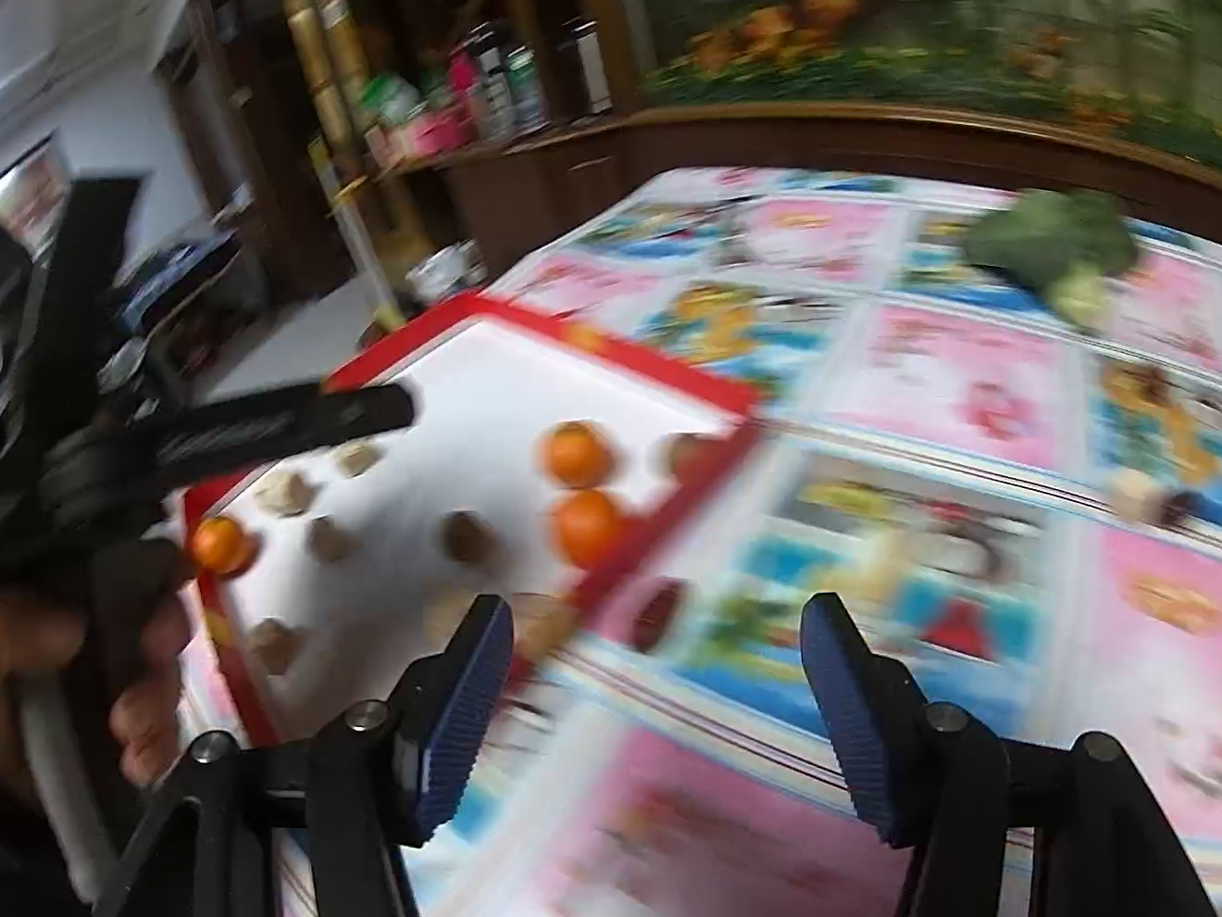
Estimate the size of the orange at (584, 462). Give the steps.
Actual size: about 3.2 cm
Endpoints: (551, 430), (603, 481)
Size in the image = sqrt((603 - 551)^2 + (481 - 430)^2) = 73 px
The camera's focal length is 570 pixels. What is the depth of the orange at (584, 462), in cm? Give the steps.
Depth = focal length * actual size / size in the image = 570 * 3.2 / 73 = 25.0 cm
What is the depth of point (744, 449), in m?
0.250
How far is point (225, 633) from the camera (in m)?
0.206
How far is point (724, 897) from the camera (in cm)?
12.7
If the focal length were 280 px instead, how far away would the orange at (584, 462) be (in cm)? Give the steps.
Depth = focal length * actual size / size in the image = 280 * 3.2 / 73 = 12.3 cm
